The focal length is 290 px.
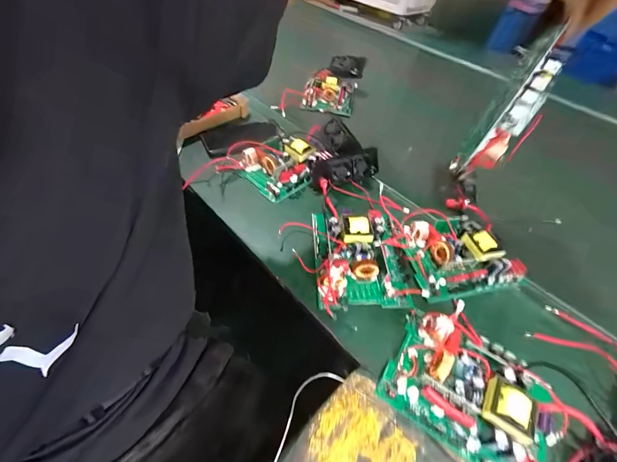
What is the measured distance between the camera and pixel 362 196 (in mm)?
524

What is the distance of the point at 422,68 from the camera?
1.15m

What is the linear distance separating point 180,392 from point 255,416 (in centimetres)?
10.2

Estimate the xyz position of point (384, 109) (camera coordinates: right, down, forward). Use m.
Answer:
(0.203, -0.323, 0.776)

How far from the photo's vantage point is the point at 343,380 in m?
0.33

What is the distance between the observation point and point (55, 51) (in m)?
0.17

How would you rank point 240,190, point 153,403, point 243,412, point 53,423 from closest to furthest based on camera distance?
point 53,423, point 153,403, point 243,412, point 240,190

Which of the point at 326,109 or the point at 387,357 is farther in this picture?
the point at 326,109

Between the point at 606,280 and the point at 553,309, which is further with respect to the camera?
the point at 606,280

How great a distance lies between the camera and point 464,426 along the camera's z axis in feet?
0.99

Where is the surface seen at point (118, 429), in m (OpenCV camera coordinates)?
(-0.205, 0.214, 0.316)

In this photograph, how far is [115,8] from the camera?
157 millimetres

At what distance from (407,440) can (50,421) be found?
0.35 metres

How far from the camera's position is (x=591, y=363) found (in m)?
0.36

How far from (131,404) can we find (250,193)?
33.4 cm

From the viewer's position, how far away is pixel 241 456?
1.175ft

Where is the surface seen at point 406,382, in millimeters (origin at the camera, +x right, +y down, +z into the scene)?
(110, 170, 327)

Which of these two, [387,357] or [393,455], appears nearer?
[393,455]

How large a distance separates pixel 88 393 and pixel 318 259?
30.3cm

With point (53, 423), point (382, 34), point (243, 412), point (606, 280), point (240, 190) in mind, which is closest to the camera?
point (53, 423)

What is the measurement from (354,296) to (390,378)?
0.353 ft

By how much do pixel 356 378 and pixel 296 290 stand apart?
5.11 inches

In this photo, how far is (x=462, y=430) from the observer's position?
11.82 inches
